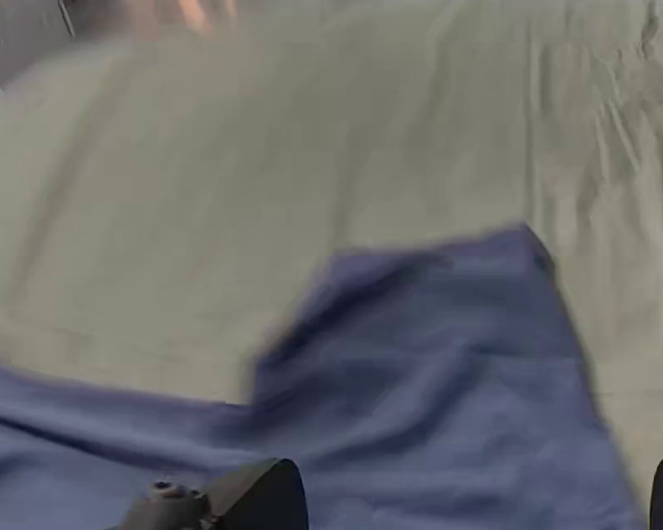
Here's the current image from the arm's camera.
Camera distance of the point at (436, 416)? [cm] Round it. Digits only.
23

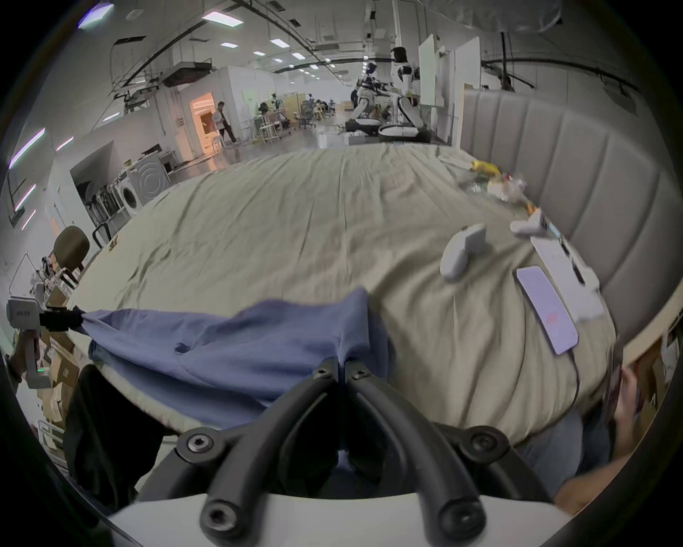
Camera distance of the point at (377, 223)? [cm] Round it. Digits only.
40

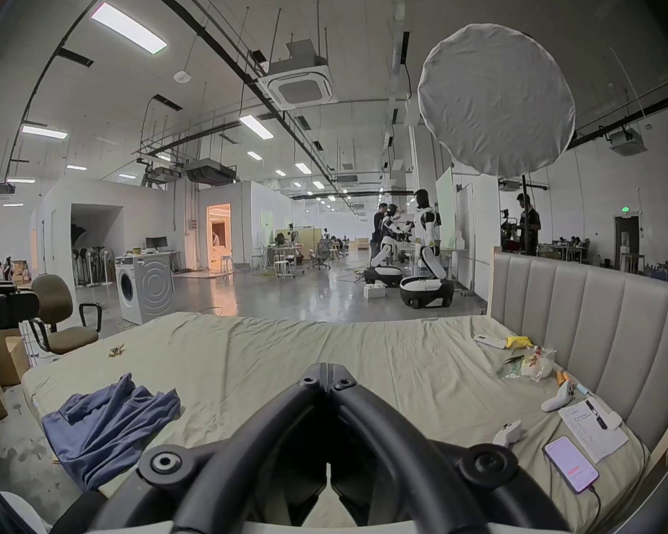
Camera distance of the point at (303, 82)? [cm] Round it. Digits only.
273

